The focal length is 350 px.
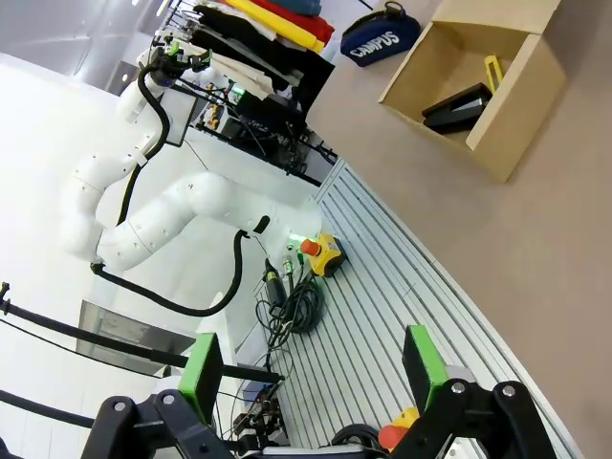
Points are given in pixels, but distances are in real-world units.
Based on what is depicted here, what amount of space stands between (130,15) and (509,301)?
572.4 cm

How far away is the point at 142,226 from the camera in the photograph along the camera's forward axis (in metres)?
0.735

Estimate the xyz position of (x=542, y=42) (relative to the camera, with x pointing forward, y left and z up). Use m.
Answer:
(0.294, -0.278, 0.230)

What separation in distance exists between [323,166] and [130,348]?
226.3 cm

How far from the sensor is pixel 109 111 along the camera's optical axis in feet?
4.970

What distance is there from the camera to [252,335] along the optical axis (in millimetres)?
1156

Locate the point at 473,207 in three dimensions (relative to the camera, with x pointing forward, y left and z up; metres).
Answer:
(0.427, -0.223, 0.041)

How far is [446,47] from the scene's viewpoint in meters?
0.500

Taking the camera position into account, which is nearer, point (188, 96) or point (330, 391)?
point (330, 391)

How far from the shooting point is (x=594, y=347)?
24.0cm

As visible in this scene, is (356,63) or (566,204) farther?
(356,63)

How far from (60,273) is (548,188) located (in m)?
2.401

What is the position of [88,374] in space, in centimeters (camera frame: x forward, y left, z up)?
(150.2, 116.9, -73.3)

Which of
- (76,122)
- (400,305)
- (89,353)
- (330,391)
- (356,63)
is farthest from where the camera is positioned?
(76,122)

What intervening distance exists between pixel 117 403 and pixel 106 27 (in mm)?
4909

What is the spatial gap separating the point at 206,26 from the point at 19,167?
1.334m

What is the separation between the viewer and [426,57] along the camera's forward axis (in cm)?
50.3

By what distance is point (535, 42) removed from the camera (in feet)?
0.968

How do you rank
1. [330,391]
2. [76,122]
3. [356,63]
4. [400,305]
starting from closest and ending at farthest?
[400,305], [330,391], [356,63], [76,122]

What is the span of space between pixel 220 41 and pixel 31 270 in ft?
6.072

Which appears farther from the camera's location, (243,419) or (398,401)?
(243,419)

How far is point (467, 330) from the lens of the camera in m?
0.512

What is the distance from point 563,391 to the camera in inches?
9.91
